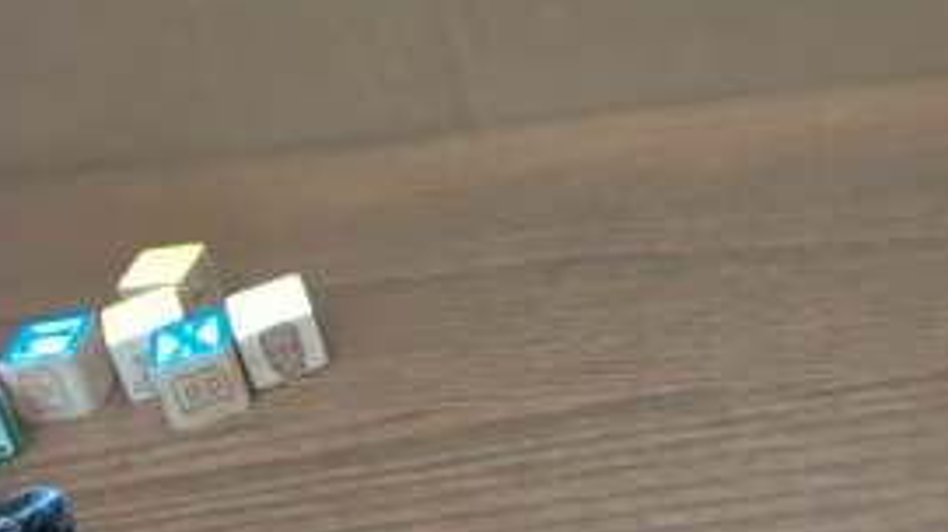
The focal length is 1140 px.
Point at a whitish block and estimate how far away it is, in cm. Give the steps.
Pixel: (57, 369)
Edge pixels: (41, 321), (71, 418)
Apparent size = √((71 − 41)² + (418 − 321)²) = 102 px
Real size ≈ 4.1 cm
Depth = focal length × real size / apparent size = 1140 × 4.1 / 102 = 45.8 cm
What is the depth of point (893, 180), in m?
0.52
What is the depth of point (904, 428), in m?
0.38
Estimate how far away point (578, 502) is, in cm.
37.0
